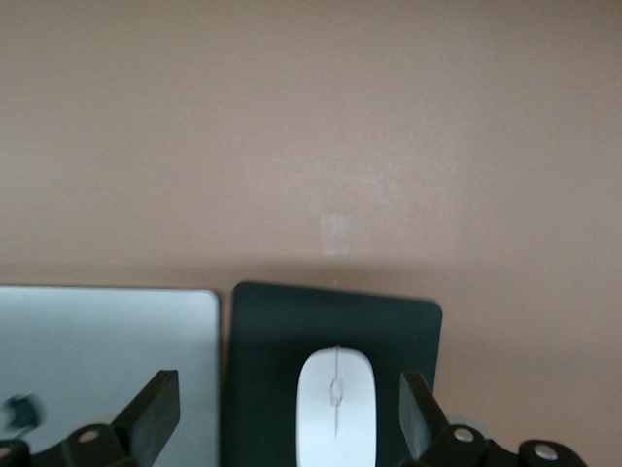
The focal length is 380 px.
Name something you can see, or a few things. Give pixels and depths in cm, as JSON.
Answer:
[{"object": "mouse", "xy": [335, 403], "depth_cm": 27.4}]

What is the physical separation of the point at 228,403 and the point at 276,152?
20.1 cm

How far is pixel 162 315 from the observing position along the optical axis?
28.5cm

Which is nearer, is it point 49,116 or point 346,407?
point 346,407

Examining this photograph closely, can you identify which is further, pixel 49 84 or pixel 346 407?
pixel 49 84

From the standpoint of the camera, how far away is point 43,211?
0.300 meters

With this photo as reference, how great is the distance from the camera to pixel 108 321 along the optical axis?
0.939ft

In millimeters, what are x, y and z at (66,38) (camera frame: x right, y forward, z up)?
(-195, 294, 157)

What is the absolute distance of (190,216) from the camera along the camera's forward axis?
29.5 centimetres

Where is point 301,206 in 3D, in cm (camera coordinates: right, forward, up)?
(-0.9, 29.1, 2.4)

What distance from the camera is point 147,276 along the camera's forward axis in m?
0.298

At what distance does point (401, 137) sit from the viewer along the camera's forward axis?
0.286 metres

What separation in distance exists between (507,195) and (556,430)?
7.34 inches

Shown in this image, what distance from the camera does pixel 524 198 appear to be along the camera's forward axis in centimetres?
28.4

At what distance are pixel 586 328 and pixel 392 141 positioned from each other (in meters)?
0.206

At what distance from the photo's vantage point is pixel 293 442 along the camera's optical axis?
0.298m
